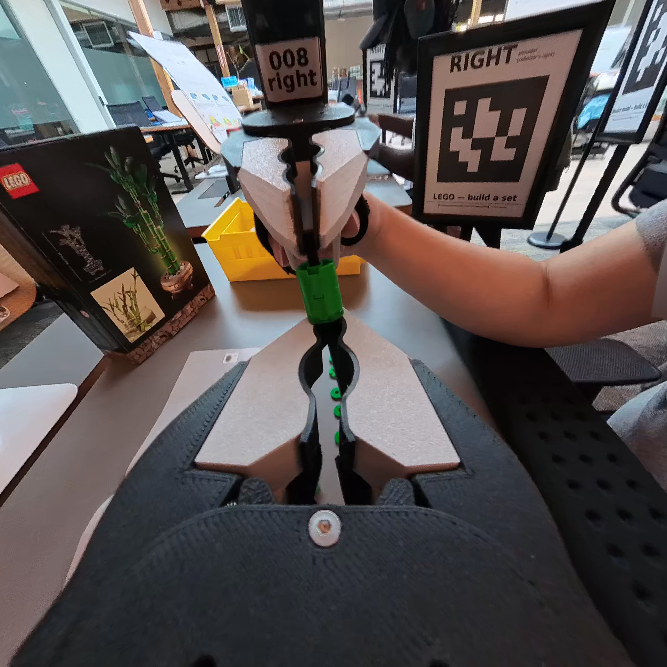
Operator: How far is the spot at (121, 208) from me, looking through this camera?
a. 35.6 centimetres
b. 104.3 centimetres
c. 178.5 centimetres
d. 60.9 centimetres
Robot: a
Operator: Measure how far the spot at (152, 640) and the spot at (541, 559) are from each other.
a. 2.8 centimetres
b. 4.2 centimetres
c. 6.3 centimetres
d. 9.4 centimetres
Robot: c
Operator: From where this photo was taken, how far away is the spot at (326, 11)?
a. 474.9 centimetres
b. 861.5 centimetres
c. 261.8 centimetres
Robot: a
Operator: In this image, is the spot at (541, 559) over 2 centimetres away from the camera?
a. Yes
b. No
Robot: a
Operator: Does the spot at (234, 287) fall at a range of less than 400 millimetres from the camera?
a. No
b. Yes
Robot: a
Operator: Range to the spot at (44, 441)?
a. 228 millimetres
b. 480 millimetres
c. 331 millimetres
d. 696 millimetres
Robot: c
